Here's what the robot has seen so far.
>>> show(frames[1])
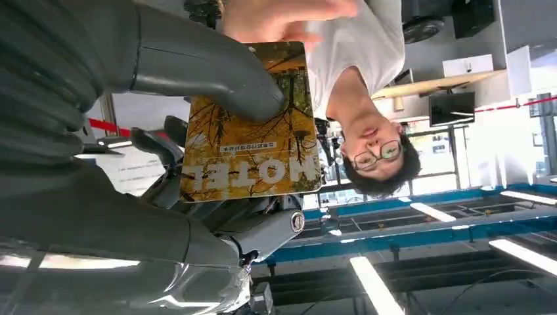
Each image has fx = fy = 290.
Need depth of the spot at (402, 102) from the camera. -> The camera is 291 cm from the spot at (402, 102).
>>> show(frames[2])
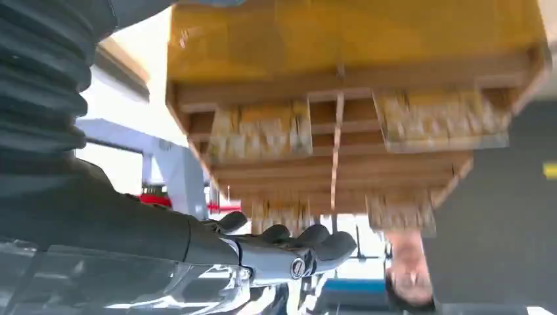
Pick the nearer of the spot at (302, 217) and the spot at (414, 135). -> The spot at (414, 135) is closer.
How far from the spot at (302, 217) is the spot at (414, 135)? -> Around 15 cm.
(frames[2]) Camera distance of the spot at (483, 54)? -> The depth is 15 cm.
